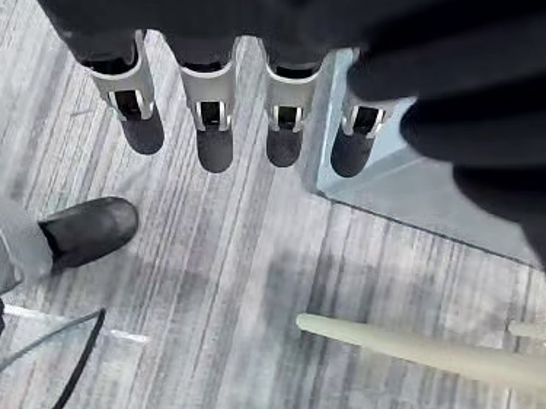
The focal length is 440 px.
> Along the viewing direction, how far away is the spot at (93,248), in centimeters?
54.3
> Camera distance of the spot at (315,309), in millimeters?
640
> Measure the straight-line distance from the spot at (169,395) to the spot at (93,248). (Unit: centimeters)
21.6
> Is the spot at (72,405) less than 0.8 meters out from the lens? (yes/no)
Yes
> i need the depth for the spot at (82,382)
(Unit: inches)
21.8
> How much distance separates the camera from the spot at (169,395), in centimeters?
57.5
